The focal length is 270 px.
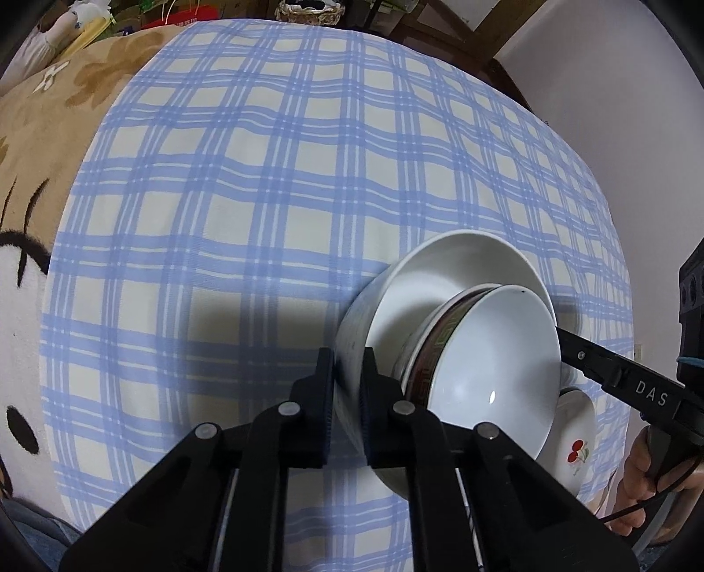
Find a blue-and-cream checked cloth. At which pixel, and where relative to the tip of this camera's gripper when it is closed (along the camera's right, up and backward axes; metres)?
(263, 176), offset (-0.054, 0.106, -0.029)

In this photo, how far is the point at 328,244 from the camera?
16.2 cm

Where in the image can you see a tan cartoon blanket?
(39, 145)

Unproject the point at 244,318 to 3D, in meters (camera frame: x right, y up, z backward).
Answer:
(-0.056, -0.017, -0.139)

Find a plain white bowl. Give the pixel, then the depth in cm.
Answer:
(493, 365), 14.5 cm

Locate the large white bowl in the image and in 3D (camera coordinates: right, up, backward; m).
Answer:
(445,264), at (0.055, 0.013, -0.149)

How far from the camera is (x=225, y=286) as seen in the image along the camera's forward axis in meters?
0.139

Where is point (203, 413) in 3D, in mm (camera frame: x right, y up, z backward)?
(-79, -69, -121)

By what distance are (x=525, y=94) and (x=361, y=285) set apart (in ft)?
6.457

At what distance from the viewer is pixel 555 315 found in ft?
0.663

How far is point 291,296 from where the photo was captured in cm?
14.9

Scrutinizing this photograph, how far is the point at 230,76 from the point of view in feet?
0.557

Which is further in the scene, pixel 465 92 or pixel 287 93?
pixel 465 92

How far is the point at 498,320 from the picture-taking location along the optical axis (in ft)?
0.440

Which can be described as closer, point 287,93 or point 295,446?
point 295,446

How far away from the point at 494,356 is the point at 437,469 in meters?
0.114

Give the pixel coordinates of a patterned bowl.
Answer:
(440, 335)

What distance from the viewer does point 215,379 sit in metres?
0.127

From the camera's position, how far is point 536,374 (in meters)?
0.133

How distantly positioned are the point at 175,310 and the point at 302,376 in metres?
0.081

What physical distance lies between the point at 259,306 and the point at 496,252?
5.41 inches

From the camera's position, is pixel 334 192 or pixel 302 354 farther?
pixel 334 192
